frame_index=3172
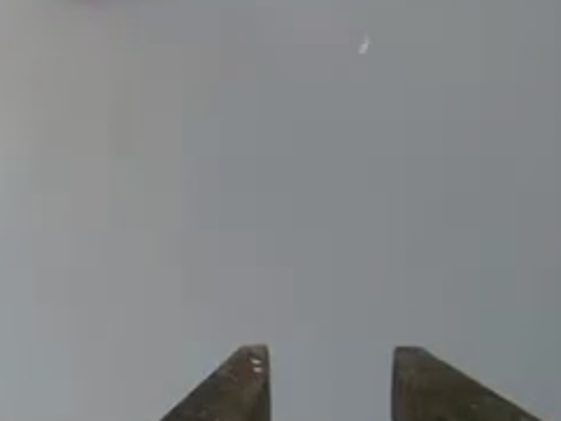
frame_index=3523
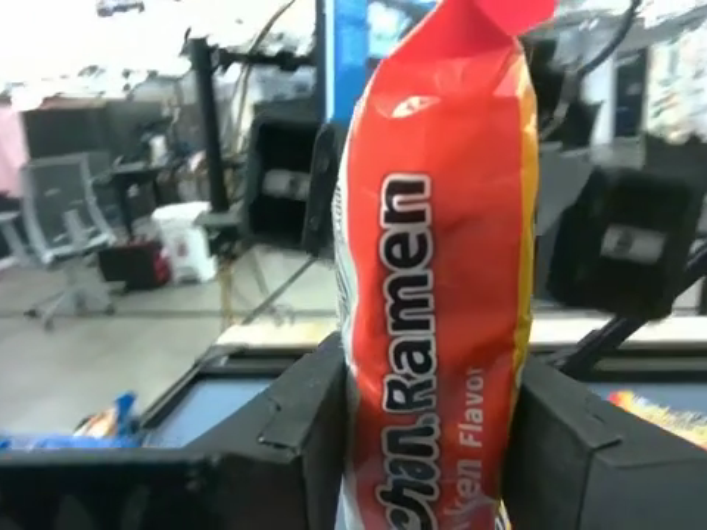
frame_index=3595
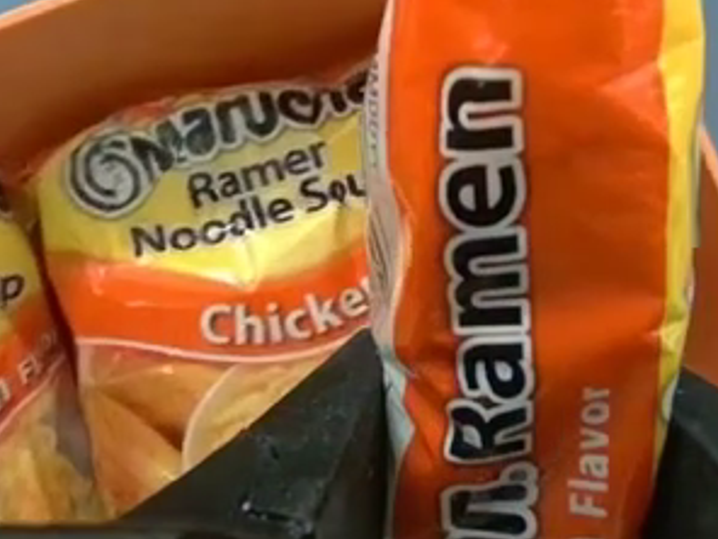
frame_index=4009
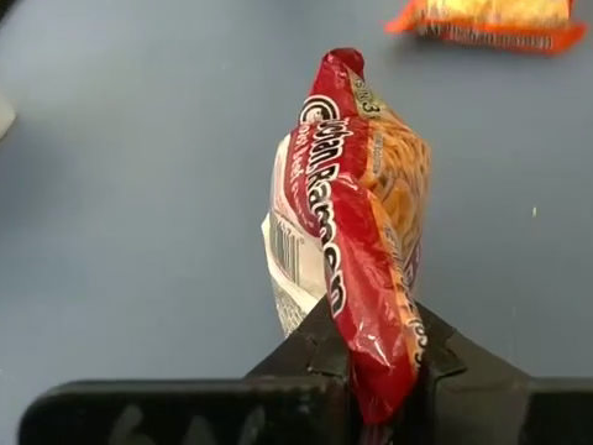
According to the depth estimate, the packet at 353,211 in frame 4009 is 8.9 cm from the camera.
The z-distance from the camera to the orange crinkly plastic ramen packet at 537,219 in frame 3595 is 7.1 cm.
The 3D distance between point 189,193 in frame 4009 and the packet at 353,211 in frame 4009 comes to 21.8 cm.
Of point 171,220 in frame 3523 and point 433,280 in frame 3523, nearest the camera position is point 433,280 in frame 3523.
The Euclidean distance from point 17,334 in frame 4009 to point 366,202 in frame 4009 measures 24.9 cm.
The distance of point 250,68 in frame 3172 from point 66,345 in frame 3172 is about 16.8 cm.
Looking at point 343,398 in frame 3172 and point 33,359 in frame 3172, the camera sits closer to point 343,398 in frame 3172.
